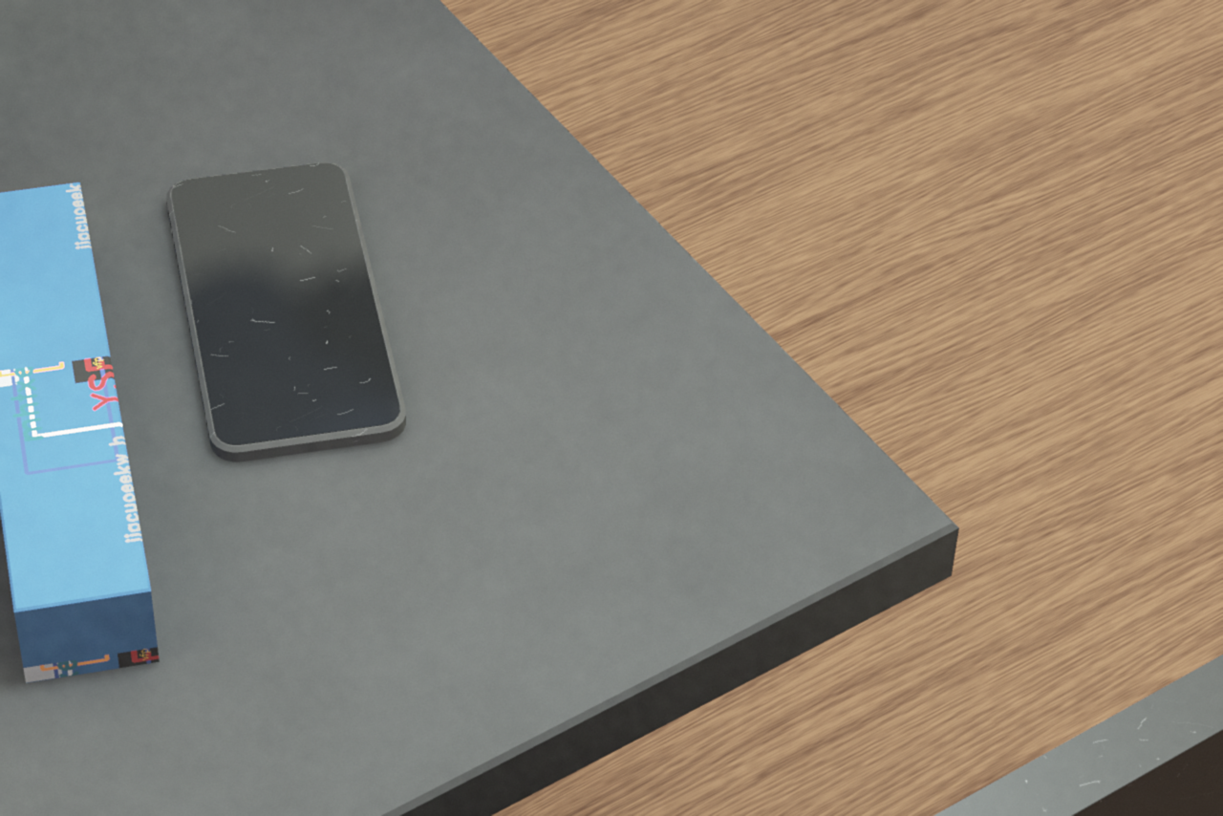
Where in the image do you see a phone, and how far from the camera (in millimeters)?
(284, 312), 1176 millimeters

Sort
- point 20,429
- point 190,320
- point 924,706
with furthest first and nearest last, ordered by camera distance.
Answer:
point 924,706 → point 190,320 → point 20,429

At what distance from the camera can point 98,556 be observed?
3.450 feet

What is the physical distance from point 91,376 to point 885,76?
144.5 cm

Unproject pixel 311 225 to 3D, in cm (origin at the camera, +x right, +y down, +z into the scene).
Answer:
(-11.4, -6.9, 120.9)

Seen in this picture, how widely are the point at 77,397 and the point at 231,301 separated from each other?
9.6 cm

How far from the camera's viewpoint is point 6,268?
1.145 metres

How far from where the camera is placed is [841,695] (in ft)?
6.727

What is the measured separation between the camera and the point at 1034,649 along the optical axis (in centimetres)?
208.1

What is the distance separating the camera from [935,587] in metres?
2.116

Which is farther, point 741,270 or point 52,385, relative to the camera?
point 741,270

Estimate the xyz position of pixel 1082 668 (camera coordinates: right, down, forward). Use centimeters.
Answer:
(30.6, 17.0, 207.1)

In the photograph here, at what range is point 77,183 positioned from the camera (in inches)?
46.34

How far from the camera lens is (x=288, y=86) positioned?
127.7cm

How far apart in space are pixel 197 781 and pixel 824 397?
0.278 metres

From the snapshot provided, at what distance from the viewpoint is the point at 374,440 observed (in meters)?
1.140

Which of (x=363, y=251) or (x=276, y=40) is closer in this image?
(x=363, y=251)

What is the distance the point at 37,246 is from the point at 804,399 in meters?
0.284
